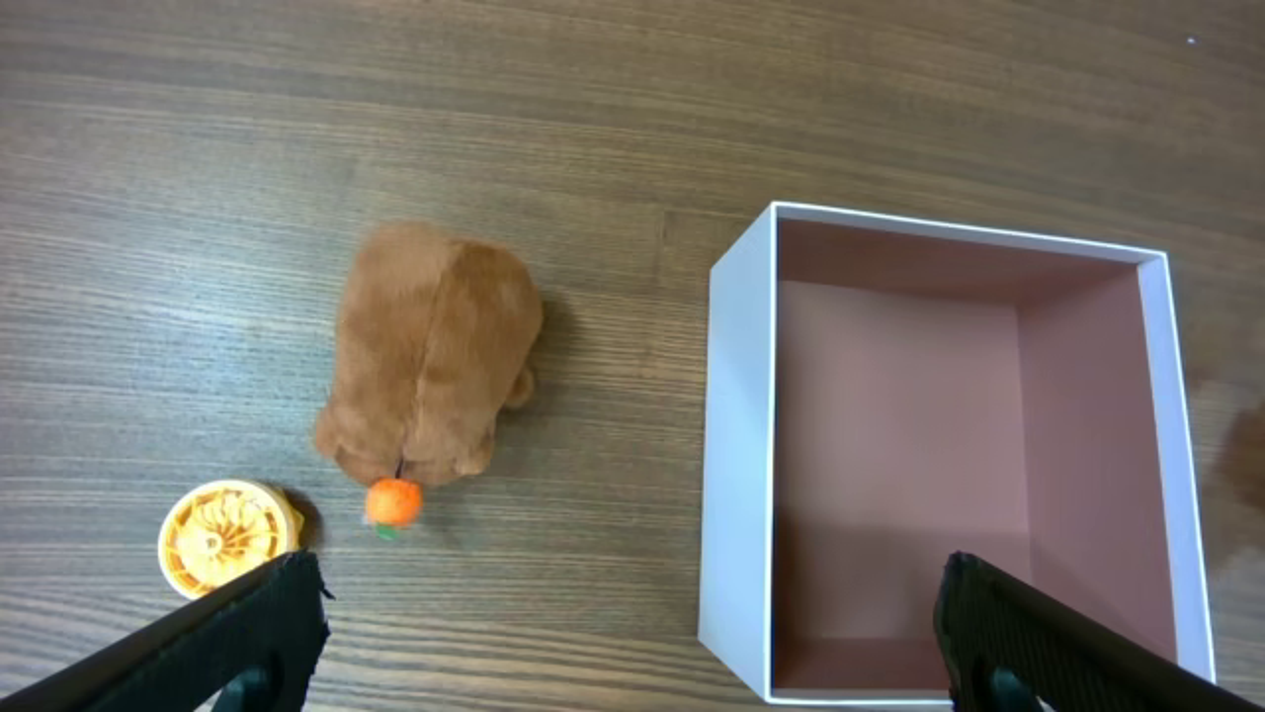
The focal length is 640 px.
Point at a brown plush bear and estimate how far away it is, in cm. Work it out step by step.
Location: (441, 309)
Edges: (408, 477), (461, 235)
Size in pixels = sqrt((461 - 408)^2 + (477 - 235)^2) = 248 px
Real size: about 9.9 cm
Distance from the camera = focal length * real size / size in pixels = 640 * 9.9 / 248 = 25.5 cm
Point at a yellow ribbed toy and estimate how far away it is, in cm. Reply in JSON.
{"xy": [230, 525], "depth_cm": 26.4}
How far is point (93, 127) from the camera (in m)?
0.31
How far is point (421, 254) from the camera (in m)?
0.24
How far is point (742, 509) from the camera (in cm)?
25.9
